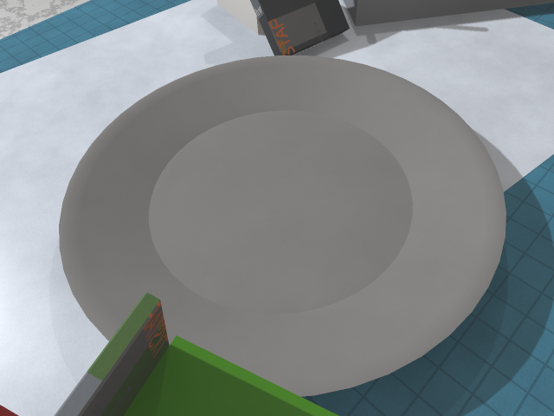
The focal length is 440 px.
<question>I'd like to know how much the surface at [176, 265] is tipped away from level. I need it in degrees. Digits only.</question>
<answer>0</answer>
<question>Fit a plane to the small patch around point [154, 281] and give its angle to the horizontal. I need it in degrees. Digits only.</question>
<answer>22</answer>
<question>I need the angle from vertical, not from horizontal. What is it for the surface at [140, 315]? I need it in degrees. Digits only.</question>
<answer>77</answer>
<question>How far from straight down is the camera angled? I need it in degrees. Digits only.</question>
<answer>39</answer>
